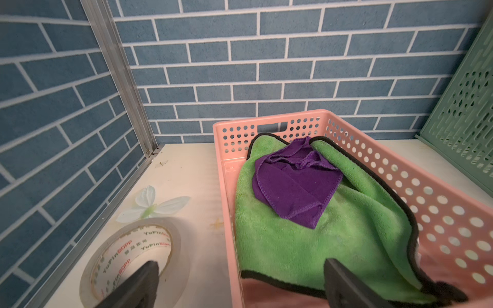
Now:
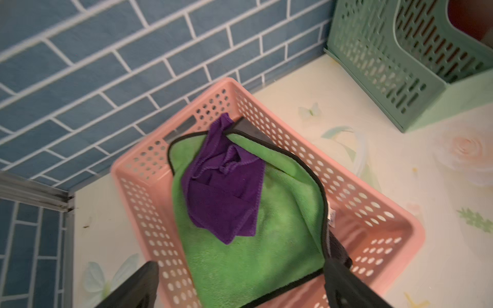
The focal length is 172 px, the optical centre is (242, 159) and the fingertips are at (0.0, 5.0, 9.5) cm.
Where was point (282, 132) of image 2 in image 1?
[371, 151]
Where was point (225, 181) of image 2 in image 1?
[296, 176]
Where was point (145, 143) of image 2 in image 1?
[244, 122]
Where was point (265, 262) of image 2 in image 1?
[319, 258]
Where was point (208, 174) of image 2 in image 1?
[282, 165]
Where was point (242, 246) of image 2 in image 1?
[295, 233]
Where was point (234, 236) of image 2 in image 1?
[293, 217]
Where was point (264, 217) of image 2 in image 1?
[328, 220]
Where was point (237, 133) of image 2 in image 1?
[324, 140]
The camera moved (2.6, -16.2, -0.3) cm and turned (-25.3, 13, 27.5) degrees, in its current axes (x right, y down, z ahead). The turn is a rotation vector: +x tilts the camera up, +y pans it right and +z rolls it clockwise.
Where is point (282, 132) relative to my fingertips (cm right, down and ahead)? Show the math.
Same point in image 1: (371, 151)
Lens distortion: small
Corrected for the turn = (371, 151) rotated by (25.3, -13, -27.5) degrees = (300, 20)
Parallax in y = 20 - 132 = -112 px
Pixels from centre = 20 - 159 = -139 px
Depth = (focal length × move down - pixels from centre × move ahead) / parallax = (172 × (-16.2) - (-139) × (-0.3)) / (-112) = (-2786.4 - 41.7) / (-112) = -2828.1 / (-112) = 25.3 cm
Right of the camera ≈ 5.8 cm
Down from the camera ≈ -3.7 cm
Offset = (right, down, depth) - fingertips = (5.8, -3.7, 25.3) - (0.0, 5.0, 9.5) = (5.8, -8.7, 15.8) cm
Between the fingers? no
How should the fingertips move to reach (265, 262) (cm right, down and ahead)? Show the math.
Same point in image 1: (319, 258)
Lens distortion: small
Corrected for the turn = (319, 258) rotated by (25.3, -13, -27.5) degrees = (286, 142)
Parallax in y = 142 - 262 = -120 px
Pixels from centre = 142 - 159 = -17 px
Depth = (focal length × move down - pixels from centre × move ahead) / parallax = (172 × (-16.2) - (-17) × (-0.3)) / (-120) = (-2786.4 - 5.1) / (-120) = -2791.5 / (-120) = 23.3 cm
Right of the camera ≈ 3.1 cm
Down from the camera ≈ 13.0 cm
Offset = (right, down, depth) - fingertips = (3.1, 13.0, 23.3) - (0.0, 5.0, 9.5) = (3.1, 8.0, 13.8) cm
Between the fingers? no
